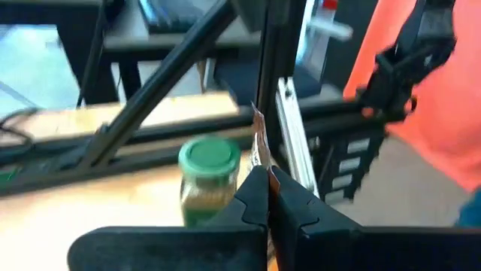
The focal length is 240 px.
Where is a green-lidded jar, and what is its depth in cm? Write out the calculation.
Position in the image: (208, 179)
Edge pixels: (182, 181), (237, 178)
Size in pixels = √((237 - 182)² + (181 - 178)²) = 55 px
True size ≈ 4.0 cm
Depth = focal length × true size / size in pixels = 240 × 4.0 / 55 = 17.5 cm
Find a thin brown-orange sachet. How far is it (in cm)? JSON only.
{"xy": [260, 150], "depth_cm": 11.4}
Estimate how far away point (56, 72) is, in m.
2.283
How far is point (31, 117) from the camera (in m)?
0.377
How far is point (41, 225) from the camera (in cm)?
23.4
